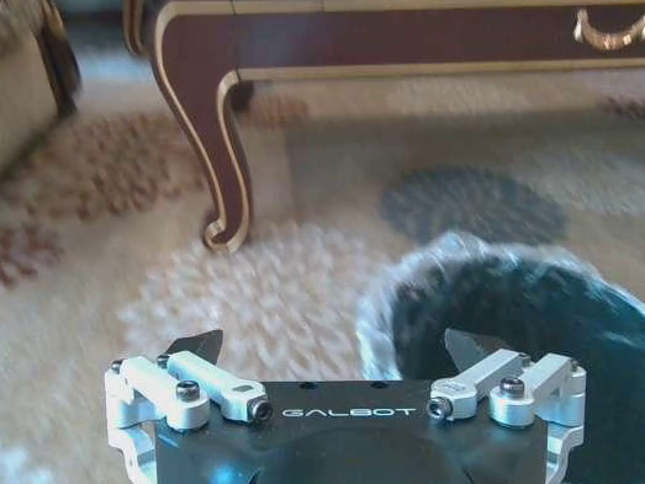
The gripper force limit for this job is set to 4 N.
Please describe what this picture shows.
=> A robotic gripper is positioned above a floral-patterned carpet, with a dark, plastic-lined bin beside it and a dark red, gold-trimmed piece of furniture with a curved leg ahead.
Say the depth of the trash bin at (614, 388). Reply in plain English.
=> About 395 millimetres from the camera.
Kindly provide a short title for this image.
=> Gripper Above a Patterned Carpet
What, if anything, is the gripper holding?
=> Nothing visible
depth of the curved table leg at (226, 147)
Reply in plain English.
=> Depth: 758 millimetres.
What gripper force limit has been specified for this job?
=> The specified gripper force limit is 4 N.
